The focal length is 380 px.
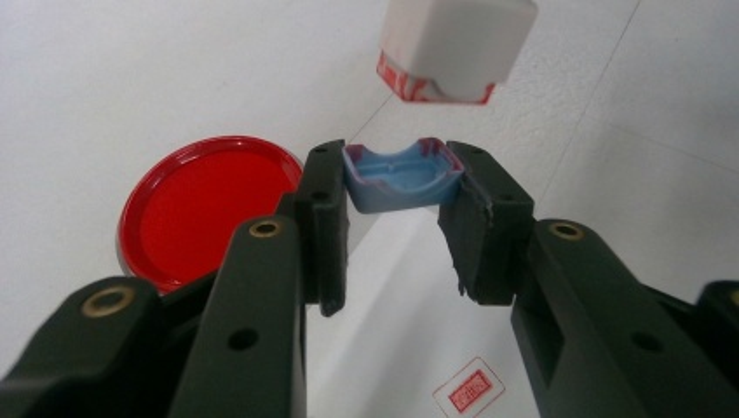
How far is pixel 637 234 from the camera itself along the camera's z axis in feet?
0.52

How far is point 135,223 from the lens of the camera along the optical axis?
150 millimetres

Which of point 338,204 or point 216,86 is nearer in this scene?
point 338,204

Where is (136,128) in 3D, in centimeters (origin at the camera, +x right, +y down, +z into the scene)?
(-12.3, -4.3, 19.8)

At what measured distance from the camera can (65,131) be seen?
0.20 metres

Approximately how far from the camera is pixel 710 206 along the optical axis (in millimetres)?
165

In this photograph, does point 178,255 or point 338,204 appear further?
point 178,255

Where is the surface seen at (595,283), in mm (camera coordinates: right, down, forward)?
(38, 12, 63)

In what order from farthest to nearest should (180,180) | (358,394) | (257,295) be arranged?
(180,180), (358,394), (257,295)

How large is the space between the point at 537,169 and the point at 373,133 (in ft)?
0.27

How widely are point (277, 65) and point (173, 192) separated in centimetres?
10.6

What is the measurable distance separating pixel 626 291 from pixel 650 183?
0.14 metres

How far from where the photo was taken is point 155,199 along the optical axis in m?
0.16

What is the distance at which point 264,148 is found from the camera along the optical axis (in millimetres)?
169

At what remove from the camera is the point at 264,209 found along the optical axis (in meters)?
0.15

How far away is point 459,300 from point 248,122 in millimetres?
138

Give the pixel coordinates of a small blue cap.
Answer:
(401, 178)

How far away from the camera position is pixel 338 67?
0.22m
